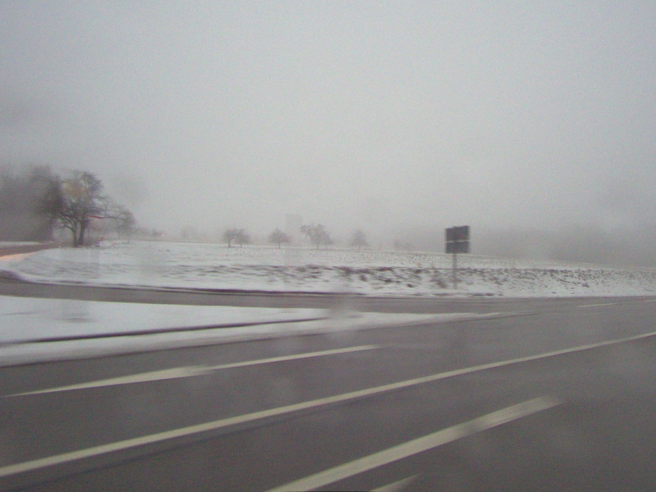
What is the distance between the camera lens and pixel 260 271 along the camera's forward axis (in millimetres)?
19836

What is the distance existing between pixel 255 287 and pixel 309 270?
473cm

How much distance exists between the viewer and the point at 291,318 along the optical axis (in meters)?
8.89

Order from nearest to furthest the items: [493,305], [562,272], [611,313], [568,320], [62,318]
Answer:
[62,318] → [568,320] → [611,313] → [493,305] → [562,272]

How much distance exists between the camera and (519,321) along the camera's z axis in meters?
9.77

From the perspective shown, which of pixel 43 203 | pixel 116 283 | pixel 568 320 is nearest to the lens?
pixel 568 320

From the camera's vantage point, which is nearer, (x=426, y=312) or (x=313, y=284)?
(x=426, y=312)

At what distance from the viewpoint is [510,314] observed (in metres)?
11.1

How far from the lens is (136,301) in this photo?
9841 mm

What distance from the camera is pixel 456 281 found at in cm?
2285

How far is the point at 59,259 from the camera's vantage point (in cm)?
2412

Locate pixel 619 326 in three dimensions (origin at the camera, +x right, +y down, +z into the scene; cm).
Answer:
(676, 181, 925)

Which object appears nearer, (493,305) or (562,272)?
(493,305)

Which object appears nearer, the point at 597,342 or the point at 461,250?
the point at 597,342

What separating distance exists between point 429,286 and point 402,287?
9.40 ft

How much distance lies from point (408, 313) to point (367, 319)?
1.69m

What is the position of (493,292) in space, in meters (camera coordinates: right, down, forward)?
(7.73, 2.07, 18.67)

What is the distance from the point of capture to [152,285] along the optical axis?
1622 centimetres

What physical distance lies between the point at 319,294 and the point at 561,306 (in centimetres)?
851

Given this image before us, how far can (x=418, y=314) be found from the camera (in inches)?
406

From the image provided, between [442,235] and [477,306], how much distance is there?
31.9ft

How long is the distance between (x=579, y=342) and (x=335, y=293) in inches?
375

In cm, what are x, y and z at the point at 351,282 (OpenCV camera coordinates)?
(120, 176, 2003)
